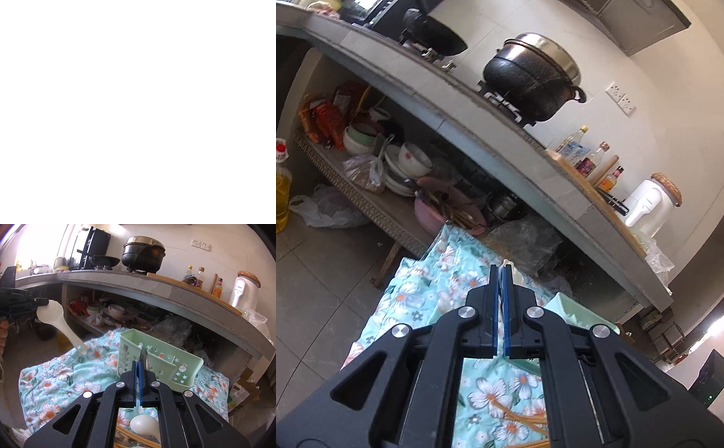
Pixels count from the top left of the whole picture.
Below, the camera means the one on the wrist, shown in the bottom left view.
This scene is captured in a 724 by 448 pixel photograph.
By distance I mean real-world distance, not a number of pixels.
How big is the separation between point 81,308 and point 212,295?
1.03m

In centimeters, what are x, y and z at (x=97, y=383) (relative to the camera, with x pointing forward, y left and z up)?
(24.7, 10.2, -11.9)

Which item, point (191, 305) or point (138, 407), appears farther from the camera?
point (191, 305)

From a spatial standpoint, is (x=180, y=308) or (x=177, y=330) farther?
(x=177, y=330)

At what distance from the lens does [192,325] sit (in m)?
0.54

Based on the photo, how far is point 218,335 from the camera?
526 mm

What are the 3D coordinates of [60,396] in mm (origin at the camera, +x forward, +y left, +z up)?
(178, 184, -142)

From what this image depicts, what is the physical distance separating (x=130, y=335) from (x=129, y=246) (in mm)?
580

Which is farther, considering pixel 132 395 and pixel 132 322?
pixel 132 322

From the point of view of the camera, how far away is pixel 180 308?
1.236 feet

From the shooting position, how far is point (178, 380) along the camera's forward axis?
229 mm

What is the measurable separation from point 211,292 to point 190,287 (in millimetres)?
564

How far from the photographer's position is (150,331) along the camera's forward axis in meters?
0.63

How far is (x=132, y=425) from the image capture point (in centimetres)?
16.7

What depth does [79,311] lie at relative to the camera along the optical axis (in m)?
0.90

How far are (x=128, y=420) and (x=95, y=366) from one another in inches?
7.06

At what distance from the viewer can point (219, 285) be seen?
0.56m
